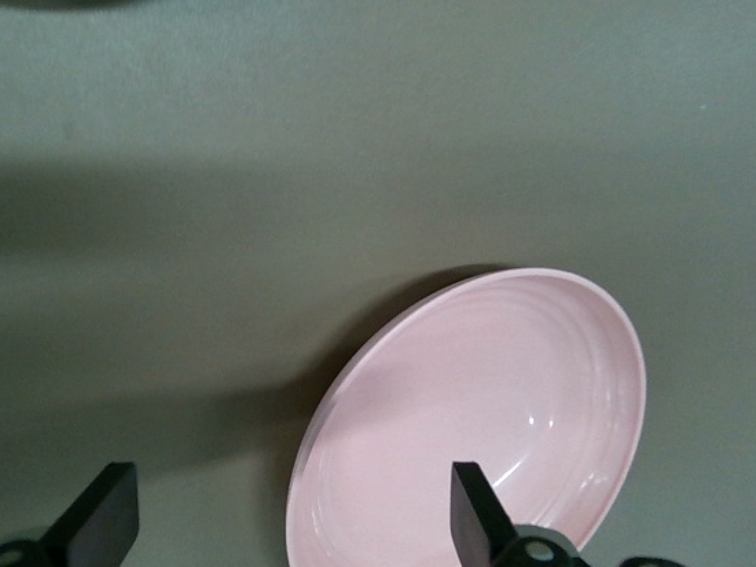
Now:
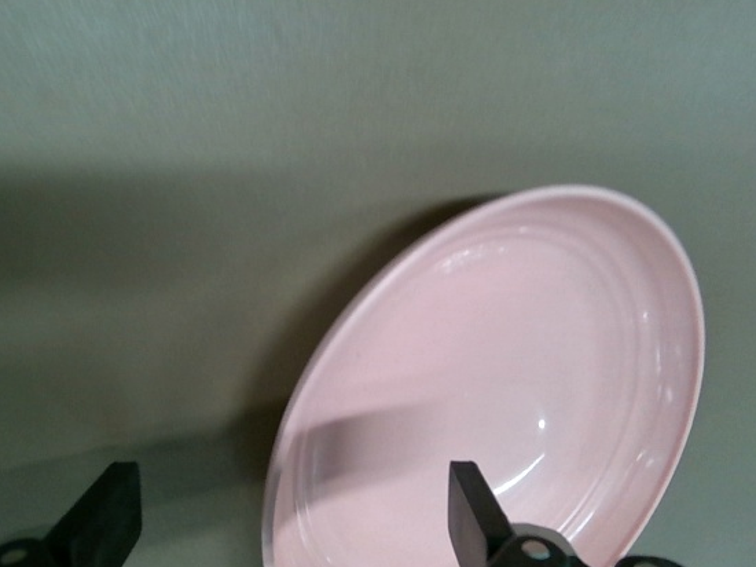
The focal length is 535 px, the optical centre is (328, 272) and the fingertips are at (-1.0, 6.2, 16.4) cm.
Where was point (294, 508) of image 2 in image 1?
[310, 504]
